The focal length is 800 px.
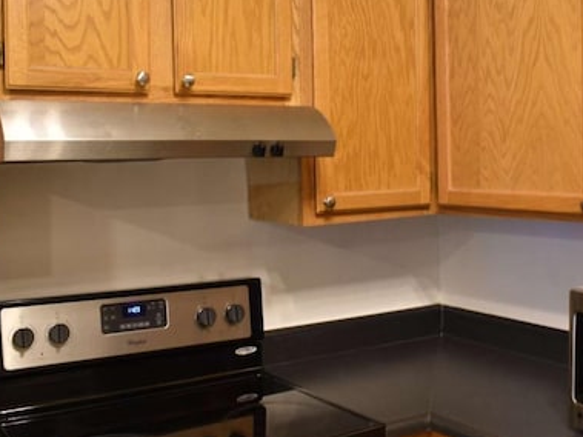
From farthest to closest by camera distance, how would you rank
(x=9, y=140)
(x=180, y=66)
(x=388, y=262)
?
1. (x=388, y=262)
2. (x=180, y=66)
3. (x=9, y=140)

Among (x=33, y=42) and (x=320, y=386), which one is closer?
(x=33, y=42)

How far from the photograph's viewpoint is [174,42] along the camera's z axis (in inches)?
72.4

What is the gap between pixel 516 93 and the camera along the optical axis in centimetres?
204

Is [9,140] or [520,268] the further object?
[520,268]

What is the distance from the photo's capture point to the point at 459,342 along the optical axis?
2610mm

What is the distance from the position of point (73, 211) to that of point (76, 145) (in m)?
0.51

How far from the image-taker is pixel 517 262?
8.06ft

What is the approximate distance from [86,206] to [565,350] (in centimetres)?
140

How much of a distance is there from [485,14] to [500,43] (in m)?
0.10

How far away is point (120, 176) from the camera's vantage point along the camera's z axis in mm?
2121

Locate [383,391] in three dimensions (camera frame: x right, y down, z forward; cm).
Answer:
(24, 45, 211)

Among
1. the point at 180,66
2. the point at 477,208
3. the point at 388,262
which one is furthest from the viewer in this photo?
the point at 388,262

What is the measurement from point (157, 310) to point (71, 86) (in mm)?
647

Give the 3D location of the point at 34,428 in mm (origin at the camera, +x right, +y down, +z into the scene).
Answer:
(-584, 477, 1836)

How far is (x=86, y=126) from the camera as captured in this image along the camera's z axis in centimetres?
163

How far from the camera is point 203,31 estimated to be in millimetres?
1870

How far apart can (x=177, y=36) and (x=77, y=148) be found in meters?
0.40

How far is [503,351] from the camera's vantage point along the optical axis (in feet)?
8.10

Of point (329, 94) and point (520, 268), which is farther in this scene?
point (520, 268)

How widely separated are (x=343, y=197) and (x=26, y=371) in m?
0.89

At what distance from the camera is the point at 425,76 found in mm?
2243

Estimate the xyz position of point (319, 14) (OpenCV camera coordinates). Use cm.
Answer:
(7, -52, 202)
